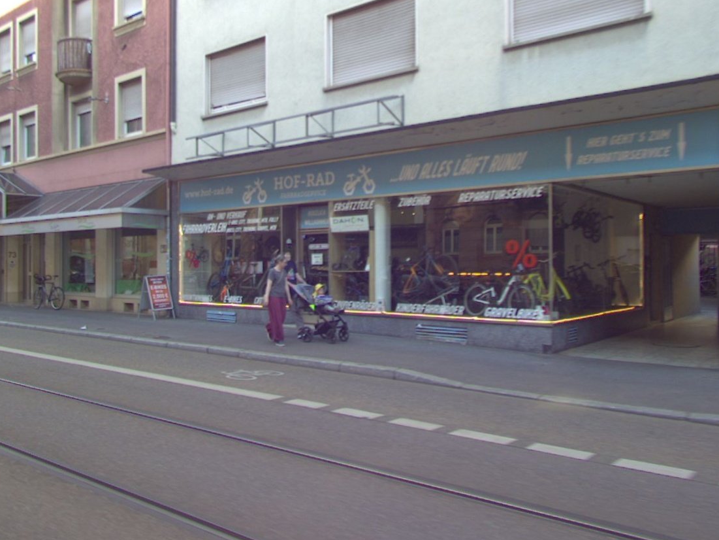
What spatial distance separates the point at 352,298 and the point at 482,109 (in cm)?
455

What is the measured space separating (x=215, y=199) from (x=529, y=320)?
8.23 meters

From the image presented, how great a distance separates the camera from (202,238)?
17.0 m

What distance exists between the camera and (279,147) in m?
14.3

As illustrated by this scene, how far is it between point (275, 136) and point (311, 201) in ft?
5.97

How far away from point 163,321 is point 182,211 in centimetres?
280

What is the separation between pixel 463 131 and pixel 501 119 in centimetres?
86

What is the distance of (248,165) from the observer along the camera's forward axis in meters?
14.5

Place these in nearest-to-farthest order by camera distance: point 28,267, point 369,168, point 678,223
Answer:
point 369,168
point 678,223
point 28,267

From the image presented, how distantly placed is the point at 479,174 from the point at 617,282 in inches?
228

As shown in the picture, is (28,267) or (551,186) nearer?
(551,186)

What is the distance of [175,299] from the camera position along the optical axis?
1669 centimetres

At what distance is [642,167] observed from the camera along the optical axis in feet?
32.8

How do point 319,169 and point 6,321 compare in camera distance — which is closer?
point 319,169

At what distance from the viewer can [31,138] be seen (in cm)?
2229

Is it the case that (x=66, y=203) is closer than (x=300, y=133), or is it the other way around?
(x=300, y=133)

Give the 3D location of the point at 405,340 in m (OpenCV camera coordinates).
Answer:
(0.83, 1.27, 12.25)

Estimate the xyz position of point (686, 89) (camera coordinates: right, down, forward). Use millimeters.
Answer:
(4314, -2339, 8967)

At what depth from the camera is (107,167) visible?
60.9ft

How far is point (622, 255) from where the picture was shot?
15460 mm

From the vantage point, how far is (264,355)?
10.7m

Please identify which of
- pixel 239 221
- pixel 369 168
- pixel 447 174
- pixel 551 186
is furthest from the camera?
pixel 239 221

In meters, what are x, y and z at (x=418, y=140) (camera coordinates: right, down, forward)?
(1.06, -2.30, 11.94)
